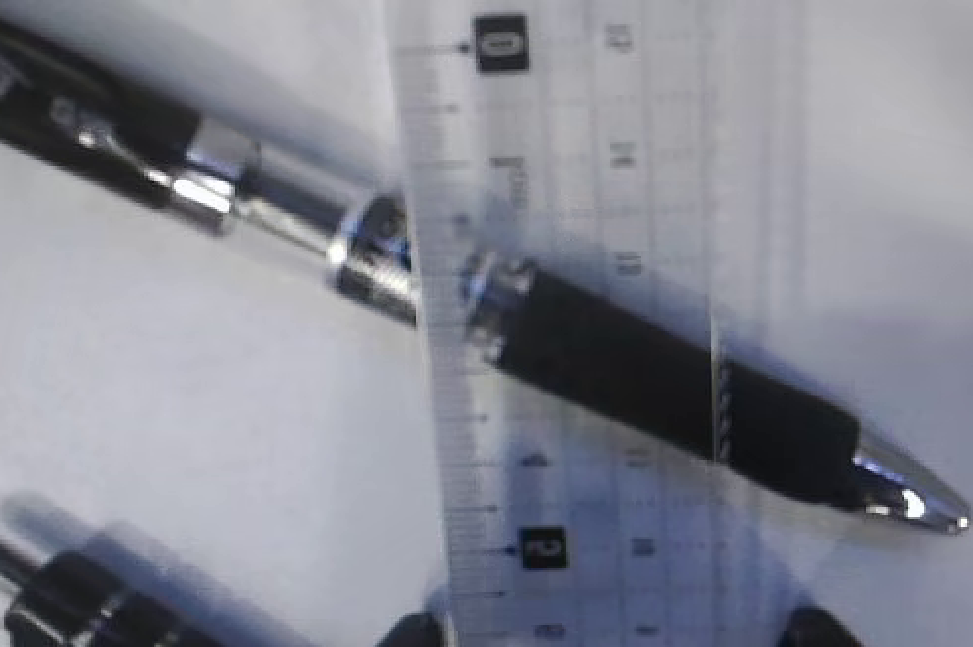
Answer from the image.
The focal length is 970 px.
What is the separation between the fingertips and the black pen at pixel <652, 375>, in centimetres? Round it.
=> 4 centimetres
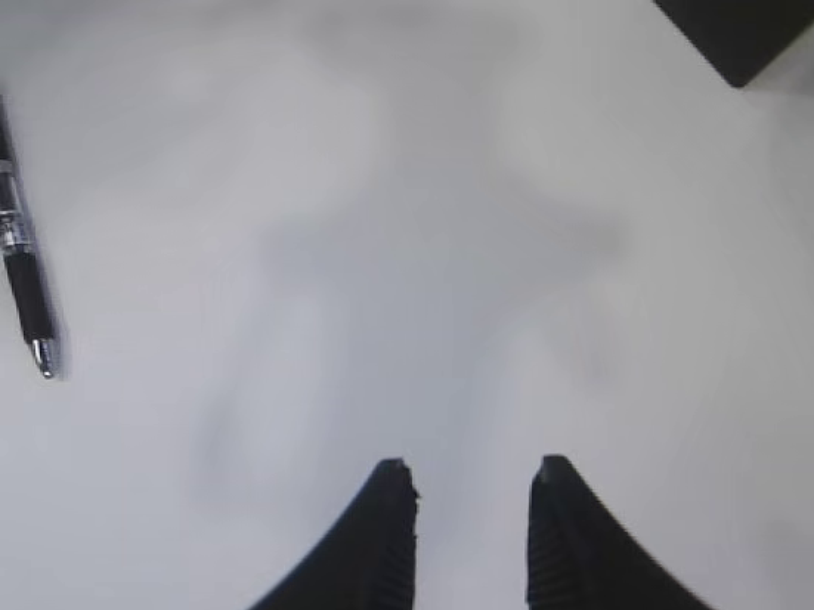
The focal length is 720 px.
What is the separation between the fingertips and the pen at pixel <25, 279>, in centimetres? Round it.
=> 27 centimetres
